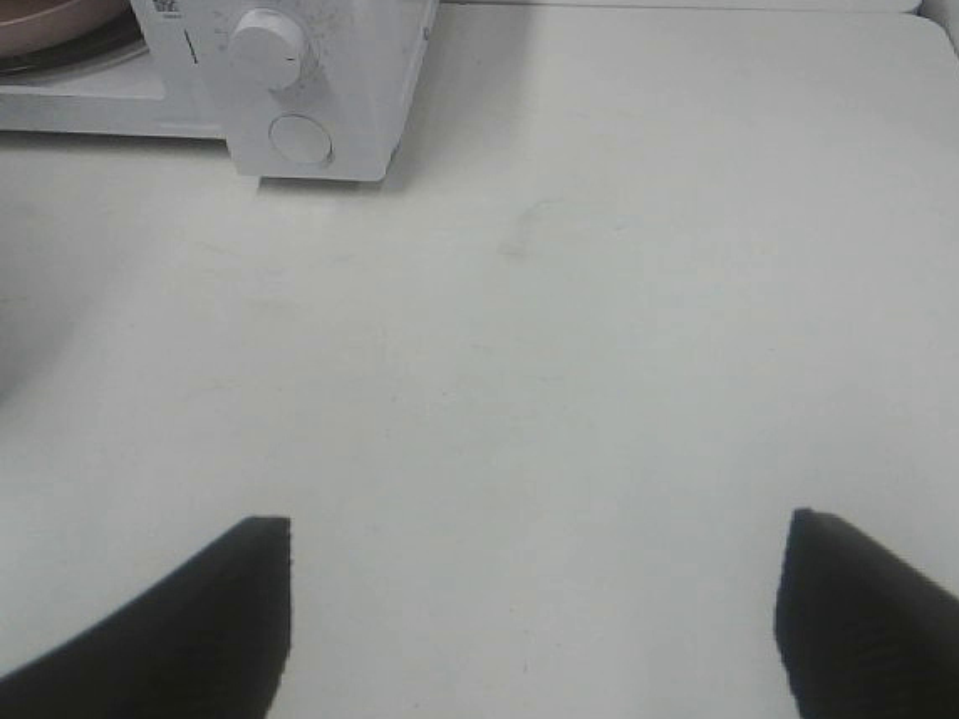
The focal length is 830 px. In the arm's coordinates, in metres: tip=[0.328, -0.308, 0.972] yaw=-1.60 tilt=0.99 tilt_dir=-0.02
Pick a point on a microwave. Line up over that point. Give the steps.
Microwave: at (311, 72)
Going straight down, the gripper lands: below the image
Error right in the image ≈ -0.118 m
Error up in the image ≈ 0.353 m
Image right, in the arm's axes = (cos(yaw), sin(yaw)) = (cos(-1.60), sin(-1.60)) = (-0.029, -1.000)
Image up, in the arm's axes = (-sin(yaw), cos(yaw)) = (1.000, -0.029)
Move = error right × image right + error up × image up = -0.118 × (-0.029, -1.000) + 0.353 × (1.000, -0.029) = (0.356, 0.108) m
Target = tip + move = (0.328, -0.308) + (0.356, 0.108) = (0.684, -0.200) m
Length of the move = √(0.356² + 0.108²) = 0.372 m
Lined up already (within 0.02 m)? 0.372 ≥ 0.02, so no
